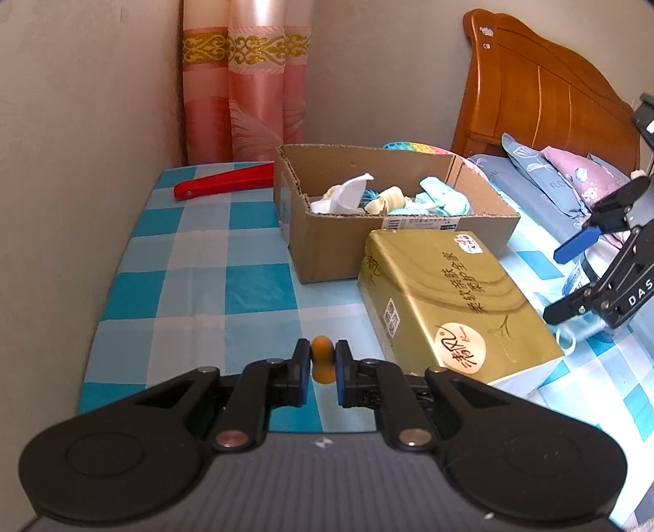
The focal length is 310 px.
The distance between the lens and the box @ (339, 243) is 23.0 cm.
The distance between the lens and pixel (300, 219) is 23.0 cm.
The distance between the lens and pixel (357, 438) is 6.0 cm.
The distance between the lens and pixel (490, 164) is 96.0 cm.
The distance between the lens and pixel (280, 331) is 21.6 cm.
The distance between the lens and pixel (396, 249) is 20.3 cm.
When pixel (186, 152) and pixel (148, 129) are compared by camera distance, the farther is pixel (186, 152).
